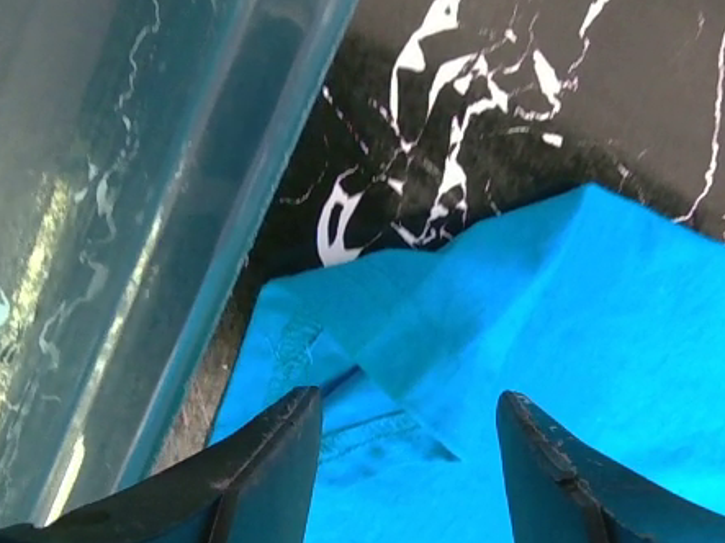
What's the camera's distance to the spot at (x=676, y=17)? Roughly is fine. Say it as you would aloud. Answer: One hundred seventy-four millimetres.
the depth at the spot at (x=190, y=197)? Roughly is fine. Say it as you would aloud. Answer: One hundred sixty-one millimetres.
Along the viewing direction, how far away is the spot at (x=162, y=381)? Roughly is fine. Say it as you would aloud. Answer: One hundred seventy-one millimetres.
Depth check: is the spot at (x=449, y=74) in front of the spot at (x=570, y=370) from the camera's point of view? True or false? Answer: True.
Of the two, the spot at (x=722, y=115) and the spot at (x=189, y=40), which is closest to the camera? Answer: The spot at (x=189, y=40).
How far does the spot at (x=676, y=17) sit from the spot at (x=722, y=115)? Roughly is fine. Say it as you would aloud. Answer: Thirty-three millimetres.
